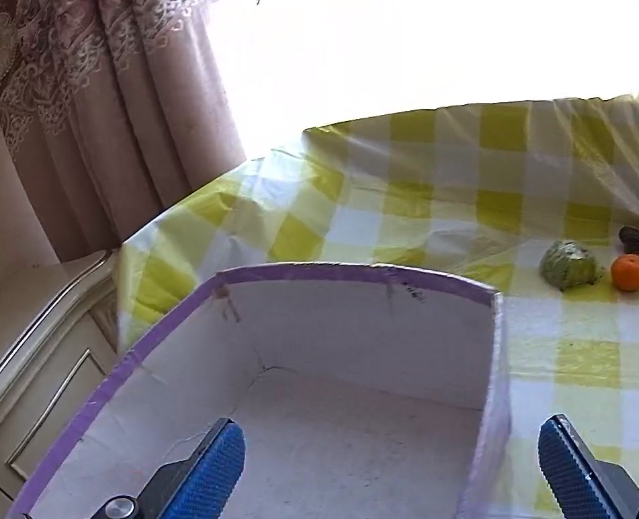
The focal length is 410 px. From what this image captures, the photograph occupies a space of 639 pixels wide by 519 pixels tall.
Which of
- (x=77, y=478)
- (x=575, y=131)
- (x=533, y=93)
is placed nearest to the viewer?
(x=77, y=478)

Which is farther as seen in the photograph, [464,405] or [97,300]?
[97,300]

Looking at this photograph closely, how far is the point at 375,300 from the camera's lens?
0.965ft

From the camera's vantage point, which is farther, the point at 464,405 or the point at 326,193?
the point at 326,193

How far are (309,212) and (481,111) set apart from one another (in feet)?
0.781

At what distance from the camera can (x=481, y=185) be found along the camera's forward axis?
480 millimetres

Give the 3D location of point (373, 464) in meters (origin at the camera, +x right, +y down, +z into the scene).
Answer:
(0.036, 0.149, 0.275)

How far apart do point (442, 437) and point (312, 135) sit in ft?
1.362

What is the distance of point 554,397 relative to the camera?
269 millimetres

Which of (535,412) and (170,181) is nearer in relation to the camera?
(535,412)

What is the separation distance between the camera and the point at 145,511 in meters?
0.070

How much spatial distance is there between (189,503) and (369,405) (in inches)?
10.40

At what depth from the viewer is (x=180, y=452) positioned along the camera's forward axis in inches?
12.63

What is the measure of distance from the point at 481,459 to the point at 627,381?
0.684 ft

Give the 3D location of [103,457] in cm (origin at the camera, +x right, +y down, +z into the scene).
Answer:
(-17.3, 14.1, 26.1)

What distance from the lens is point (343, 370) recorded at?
0.349m

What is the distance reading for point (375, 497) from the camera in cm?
25.1

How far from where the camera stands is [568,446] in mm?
80

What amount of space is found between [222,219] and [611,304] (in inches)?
15.31

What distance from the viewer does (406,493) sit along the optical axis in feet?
0.804

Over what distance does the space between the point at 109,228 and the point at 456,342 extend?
59.9cm

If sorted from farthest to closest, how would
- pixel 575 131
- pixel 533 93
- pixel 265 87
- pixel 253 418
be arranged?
pixel 265 87, pixel 533 93, pixel 575 131, pixel 253 418

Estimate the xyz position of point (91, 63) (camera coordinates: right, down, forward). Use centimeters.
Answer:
(-30.7, -26.0, 43.9)
